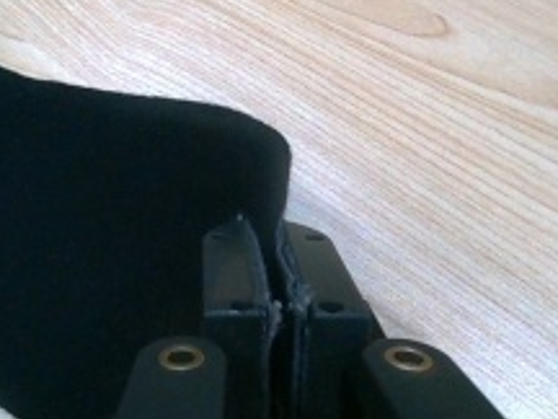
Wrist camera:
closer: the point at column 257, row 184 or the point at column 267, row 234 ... the point at column 267, row 234
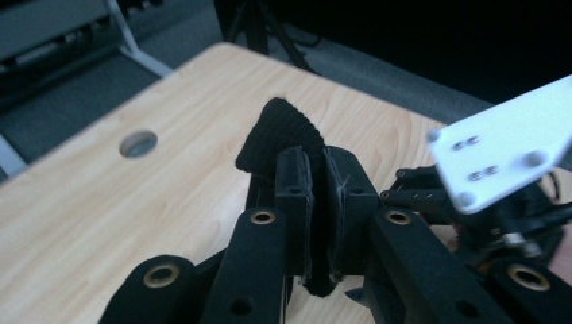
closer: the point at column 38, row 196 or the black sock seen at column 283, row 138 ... the black sock seen at column 283, row 138
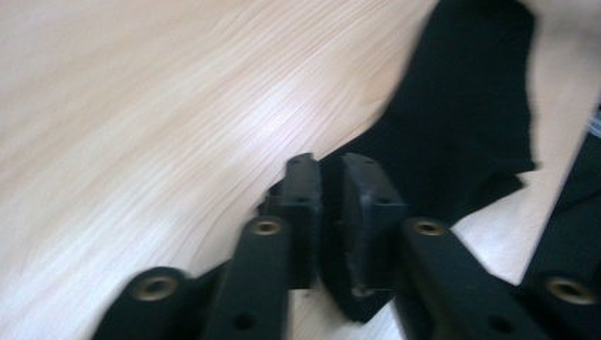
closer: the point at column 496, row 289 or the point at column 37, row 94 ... the point at column 496, row 289
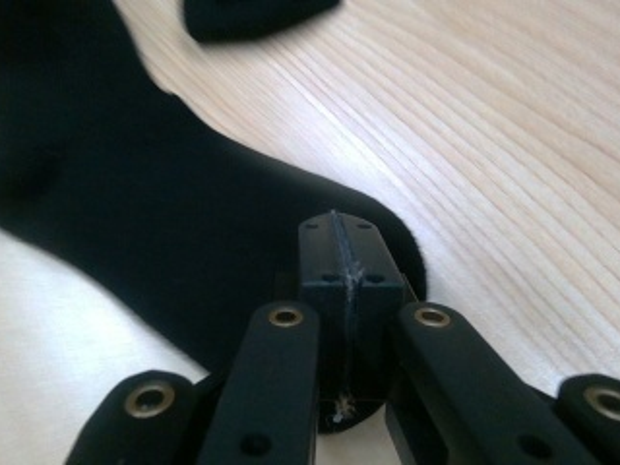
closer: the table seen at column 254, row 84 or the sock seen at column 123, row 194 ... the sock
